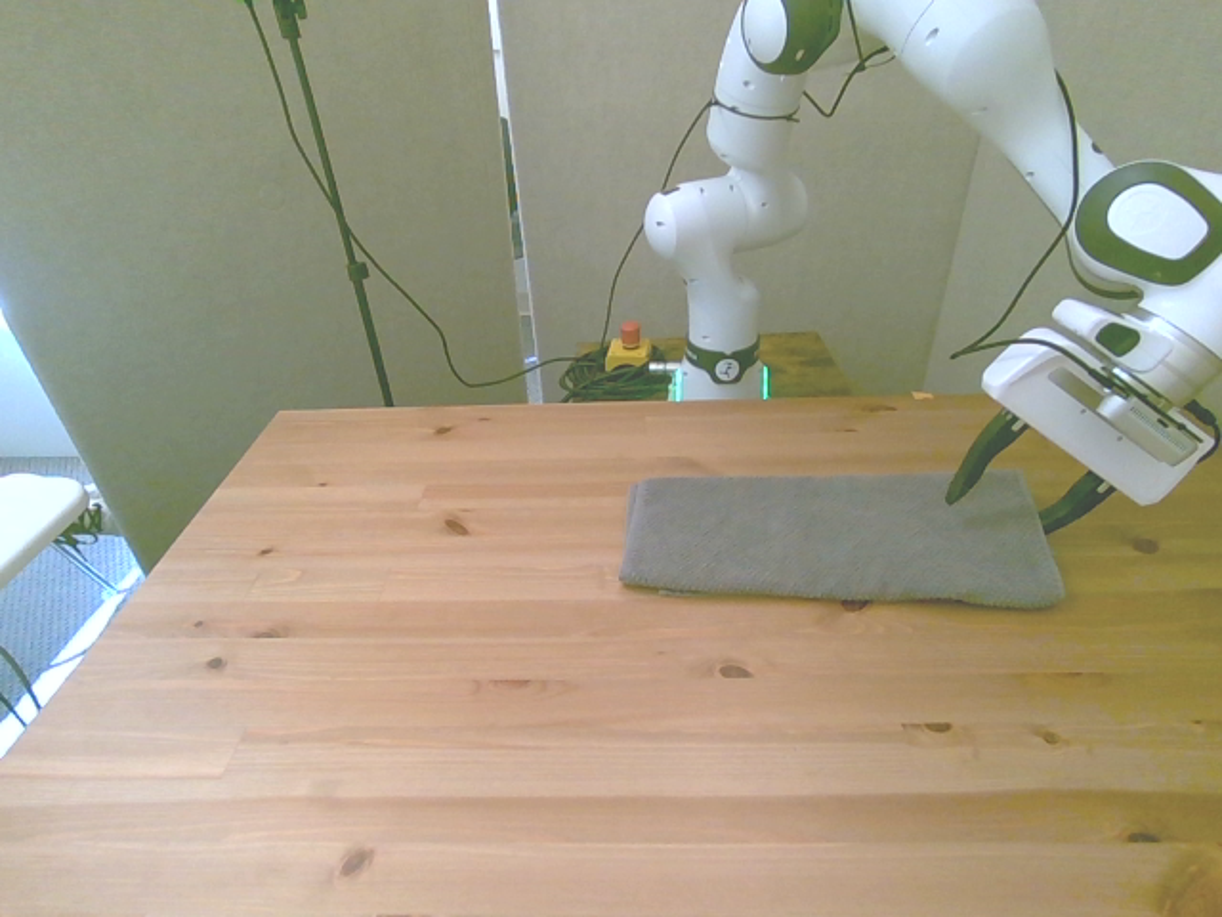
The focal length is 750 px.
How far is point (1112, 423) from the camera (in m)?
0.644
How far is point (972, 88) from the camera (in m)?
0.681
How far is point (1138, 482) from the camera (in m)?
0.663
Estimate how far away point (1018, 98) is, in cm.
69.3
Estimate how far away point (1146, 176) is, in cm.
59.1
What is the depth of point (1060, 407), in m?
0.643
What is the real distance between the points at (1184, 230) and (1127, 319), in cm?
7.7
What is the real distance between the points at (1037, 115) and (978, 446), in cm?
32.4
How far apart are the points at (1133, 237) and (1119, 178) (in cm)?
5.2
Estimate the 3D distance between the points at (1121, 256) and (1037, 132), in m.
0.191
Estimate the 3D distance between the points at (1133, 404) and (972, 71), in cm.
32.4
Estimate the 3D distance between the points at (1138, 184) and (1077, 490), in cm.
26.5
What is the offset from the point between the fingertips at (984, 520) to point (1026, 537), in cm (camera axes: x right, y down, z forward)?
3.9, 1.6, -0.3
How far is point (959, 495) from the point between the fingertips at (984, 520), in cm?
4.6
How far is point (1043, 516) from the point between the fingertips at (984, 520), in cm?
5.3
